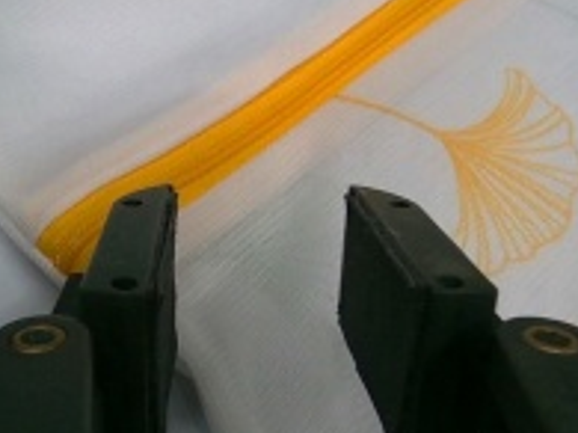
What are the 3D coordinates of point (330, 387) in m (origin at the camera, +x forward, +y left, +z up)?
(0.102, -0.006, -0.027)

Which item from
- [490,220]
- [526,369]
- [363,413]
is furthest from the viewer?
[490,220]

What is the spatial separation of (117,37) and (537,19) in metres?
0.100

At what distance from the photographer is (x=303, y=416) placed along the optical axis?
100mm

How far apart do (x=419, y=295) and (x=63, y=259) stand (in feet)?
0.203

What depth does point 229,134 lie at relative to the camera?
0.436ft

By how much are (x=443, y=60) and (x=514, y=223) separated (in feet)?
0.141

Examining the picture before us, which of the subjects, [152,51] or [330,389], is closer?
[330,389]

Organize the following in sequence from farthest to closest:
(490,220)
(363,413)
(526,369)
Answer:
1. (490,220)
2. (363,413)
3. (526,369)

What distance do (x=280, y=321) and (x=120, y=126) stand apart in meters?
0.052

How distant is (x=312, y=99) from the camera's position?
0.453 ft

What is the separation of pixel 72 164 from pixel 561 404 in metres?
0.090

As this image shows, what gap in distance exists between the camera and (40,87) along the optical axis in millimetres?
128

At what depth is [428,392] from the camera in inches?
3.02

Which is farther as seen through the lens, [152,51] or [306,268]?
[152,51]

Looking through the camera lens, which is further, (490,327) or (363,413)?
(363,413)

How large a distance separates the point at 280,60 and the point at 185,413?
3.14 inches

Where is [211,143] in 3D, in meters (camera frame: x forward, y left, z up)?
(0.127, 0.016, 0.014)

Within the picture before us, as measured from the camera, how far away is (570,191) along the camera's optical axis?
0.436 ft

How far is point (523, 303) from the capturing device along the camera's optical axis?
11.9 cm

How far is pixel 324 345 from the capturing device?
105 millimetres

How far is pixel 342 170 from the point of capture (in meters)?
0.125

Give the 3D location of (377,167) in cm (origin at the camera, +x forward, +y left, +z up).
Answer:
(12.6, -1.7, 0.9)
